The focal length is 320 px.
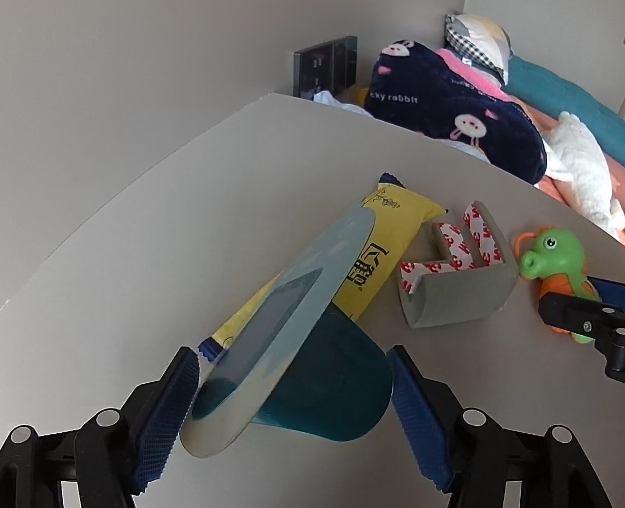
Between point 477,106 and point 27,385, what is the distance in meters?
0.553

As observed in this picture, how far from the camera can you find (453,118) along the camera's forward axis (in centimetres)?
39.7

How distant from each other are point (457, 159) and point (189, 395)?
0.869 ft

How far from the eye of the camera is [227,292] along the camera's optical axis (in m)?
0.155

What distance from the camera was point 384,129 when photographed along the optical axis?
276 mm

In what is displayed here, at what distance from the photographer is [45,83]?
4.48 inches

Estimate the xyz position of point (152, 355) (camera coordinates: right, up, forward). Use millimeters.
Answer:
(-72, -45, 130)

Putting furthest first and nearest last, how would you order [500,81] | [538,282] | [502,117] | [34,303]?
[500,81]
[502,117]
[538,282]
[34,303]

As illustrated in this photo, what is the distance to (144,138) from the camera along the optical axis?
20.4 cm

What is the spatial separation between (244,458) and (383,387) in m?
0.060

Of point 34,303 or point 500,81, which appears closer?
point 34,303

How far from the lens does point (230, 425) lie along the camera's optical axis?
7.4cm

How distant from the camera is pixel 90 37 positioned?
12.4cm

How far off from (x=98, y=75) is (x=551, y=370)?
1.021 ft

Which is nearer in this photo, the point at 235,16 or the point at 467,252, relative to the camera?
the point at 467,252

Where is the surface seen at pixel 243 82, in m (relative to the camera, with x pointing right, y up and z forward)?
(-0.063, 0.164, 0.274)

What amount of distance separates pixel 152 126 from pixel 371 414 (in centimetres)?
22.8

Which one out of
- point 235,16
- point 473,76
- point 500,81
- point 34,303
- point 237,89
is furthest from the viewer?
point 500,81

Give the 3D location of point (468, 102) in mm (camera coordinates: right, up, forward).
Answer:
(227, 220, 394)

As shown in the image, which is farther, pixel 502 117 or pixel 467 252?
pixel 502 117

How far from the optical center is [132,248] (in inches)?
6.67

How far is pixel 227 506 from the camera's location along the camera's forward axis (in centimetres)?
9.1

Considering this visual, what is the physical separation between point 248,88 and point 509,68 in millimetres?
1662
